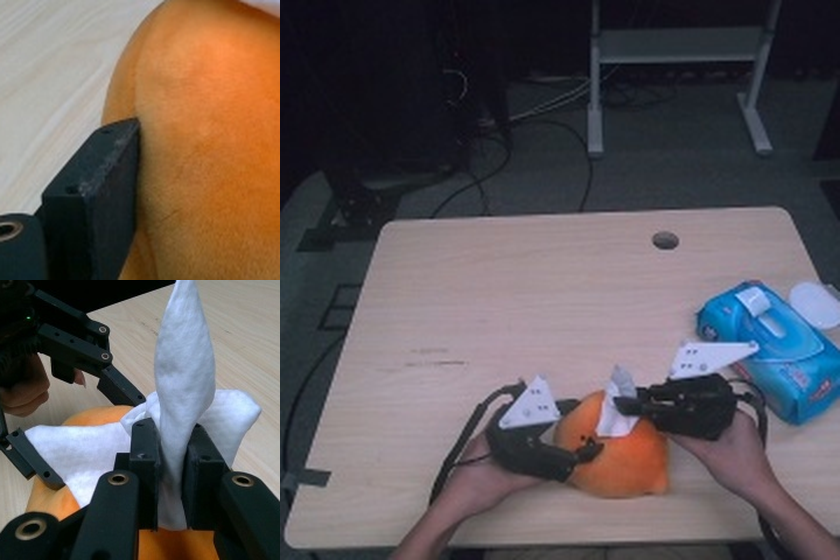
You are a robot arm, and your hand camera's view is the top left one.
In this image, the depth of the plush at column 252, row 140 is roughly 7.6 cm.
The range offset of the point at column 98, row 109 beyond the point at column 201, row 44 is 13.0 cm.
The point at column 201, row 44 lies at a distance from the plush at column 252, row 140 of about 2.3 cm.
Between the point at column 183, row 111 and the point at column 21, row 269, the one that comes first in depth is the point at column 21, row 269.
